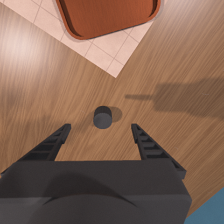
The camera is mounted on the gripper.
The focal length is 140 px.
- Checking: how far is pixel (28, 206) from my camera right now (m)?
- Maybe 0.068m.
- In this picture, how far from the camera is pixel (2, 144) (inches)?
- It's 12.7in away.
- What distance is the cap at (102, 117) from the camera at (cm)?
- Roughly 26.5cm.
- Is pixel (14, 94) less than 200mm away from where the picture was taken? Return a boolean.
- False
